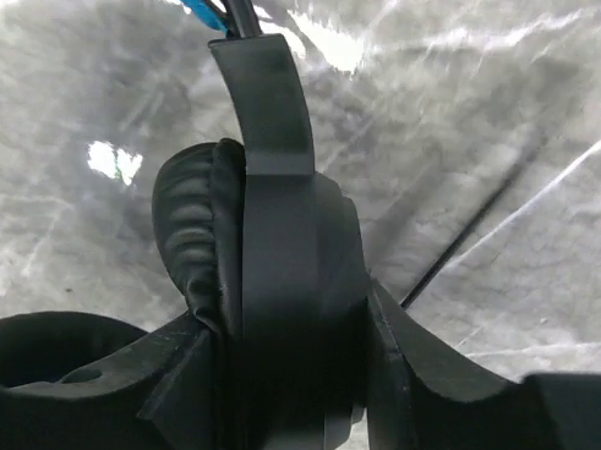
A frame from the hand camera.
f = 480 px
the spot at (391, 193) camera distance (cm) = 22.3
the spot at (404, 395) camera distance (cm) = 6.1
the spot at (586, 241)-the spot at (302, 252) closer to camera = spot at (302, 252)
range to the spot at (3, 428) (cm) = 3.9
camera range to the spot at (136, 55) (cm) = 23.2
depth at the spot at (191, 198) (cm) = 11.9
